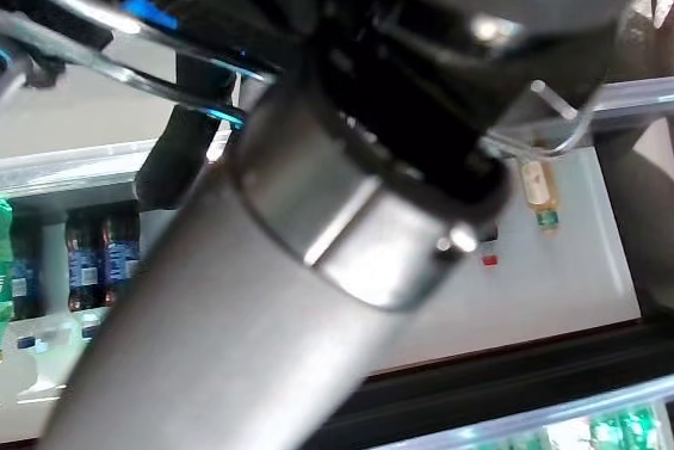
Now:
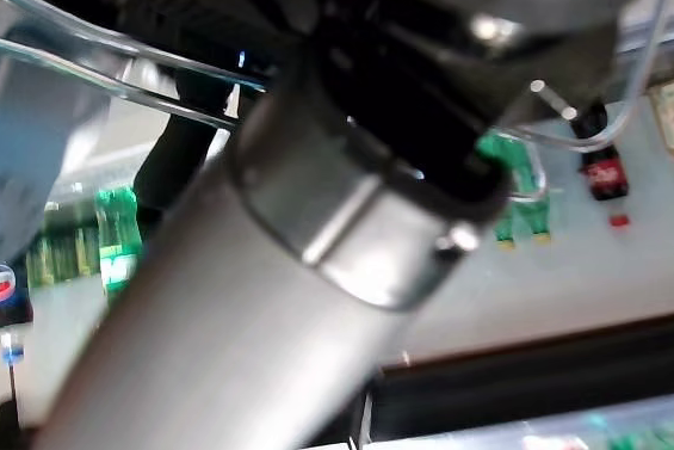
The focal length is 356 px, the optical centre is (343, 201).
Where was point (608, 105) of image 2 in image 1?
hidden
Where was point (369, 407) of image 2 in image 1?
hidden
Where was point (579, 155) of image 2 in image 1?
hidden
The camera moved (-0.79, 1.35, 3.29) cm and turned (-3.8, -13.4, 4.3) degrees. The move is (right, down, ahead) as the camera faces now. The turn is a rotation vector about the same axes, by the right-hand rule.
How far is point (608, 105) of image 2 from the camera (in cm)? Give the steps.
In image 1: hidden, so can't triangulate
Estimated depth ≈ 64.7 cm
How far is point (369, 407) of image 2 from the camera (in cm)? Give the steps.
In image 1: hidden, so can't triangulate
Estimated depth ≈ 52.2 cm
